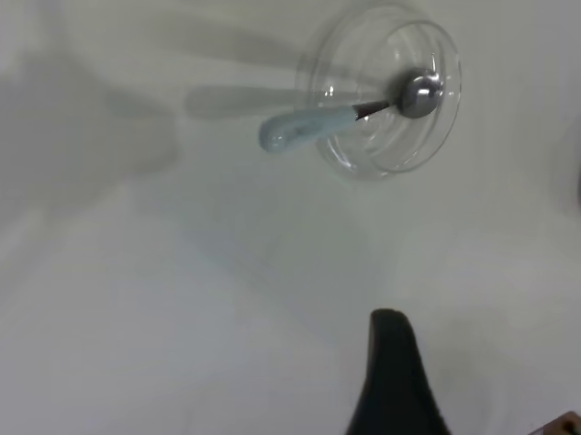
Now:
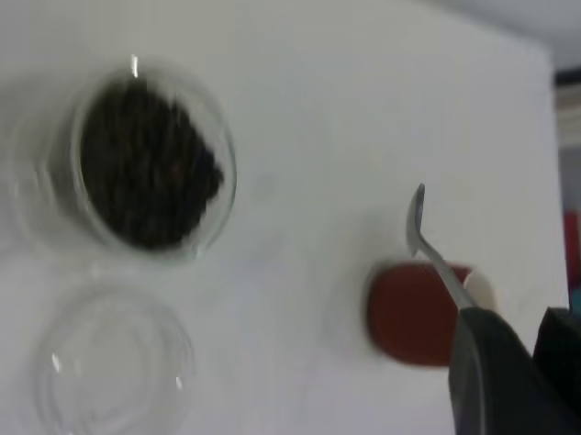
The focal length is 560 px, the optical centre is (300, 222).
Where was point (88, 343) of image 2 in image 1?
[364, 80]
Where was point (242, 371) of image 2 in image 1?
[470, 171]
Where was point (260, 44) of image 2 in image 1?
out of view
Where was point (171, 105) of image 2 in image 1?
out of view
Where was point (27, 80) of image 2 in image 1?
out of view
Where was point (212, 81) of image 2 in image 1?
out of view
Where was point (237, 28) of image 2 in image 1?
out of view
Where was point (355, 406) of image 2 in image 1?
[544, 251]
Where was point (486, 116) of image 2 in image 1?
out of view
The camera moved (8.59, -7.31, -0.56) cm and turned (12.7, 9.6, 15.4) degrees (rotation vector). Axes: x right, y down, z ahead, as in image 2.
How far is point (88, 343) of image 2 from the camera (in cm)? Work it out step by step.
Same point in image 1: (364, 80)
Lens distortion: small
Corrected for the turn = (364, 80) rotated by (-12.7, -9.6, -15.4) degrees = (248, 207)
Shift in x = 248 − 88 = 160 px
Pixels from centre = 248 − 300 = -52 px
Depth = (focal length × move right − pixels from centre × move ahead) / shift = (560 × 8.59 − (-52) × (-0.56)) / 160 = (4810.4 − 29.12) / 160 = 4781.28 / 160 = 29.9 cm
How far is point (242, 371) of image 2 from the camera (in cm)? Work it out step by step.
Same point in image 1: (470, 171)
Lens distortion: small
Corrected for the turn = (470, 171) rotated by (-12.7, -9.6, -15.4) degrees = (370, 265)
Shift in x = 370 − 242 = 128 px
Pixels from centre = 370 − 300 = 70 px
Depth = (focal length × move right − pixels from centre × move ahead) / shift = (560 × 8.59 − 70 × (-0.56)) / 128 = (4810.4 − (-39.2)) / 128 = 4849.6 / 128 = 37.9 cm
